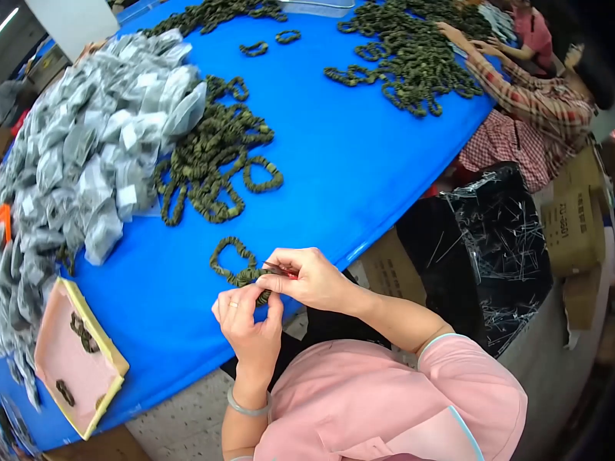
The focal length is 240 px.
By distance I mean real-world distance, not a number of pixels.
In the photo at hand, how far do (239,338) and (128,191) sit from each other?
330 mm

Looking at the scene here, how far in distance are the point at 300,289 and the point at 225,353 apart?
0.190 meters

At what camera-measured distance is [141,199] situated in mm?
343

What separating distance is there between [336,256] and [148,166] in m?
0.371

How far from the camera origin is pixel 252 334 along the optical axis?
252 mm

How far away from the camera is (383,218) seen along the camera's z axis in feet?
1.294

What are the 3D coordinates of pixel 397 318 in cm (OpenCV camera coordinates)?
(12.6, 11.8, 29.1)

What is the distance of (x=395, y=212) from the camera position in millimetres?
401

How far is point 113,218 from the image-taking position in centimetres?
31.5

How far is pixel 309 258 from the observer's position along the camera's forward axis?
0.277 metres

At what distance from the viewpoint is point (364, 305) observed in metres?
0.281

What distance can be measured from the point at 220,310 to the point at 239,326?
0.153ft

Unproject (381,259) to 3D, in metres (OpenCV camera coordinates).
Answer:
(0.284, 0.107, 0.868)

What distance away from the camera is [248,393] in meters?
0.263

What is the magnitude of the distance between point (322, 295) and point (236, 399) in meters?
0.205

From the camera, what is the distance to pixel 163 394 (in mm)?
291

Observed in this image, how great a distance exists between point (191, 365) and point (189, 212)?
0.882ft

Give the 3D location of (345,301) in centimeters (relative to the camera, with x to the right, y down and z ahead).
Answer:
(4.7, 8.5, 27.4)
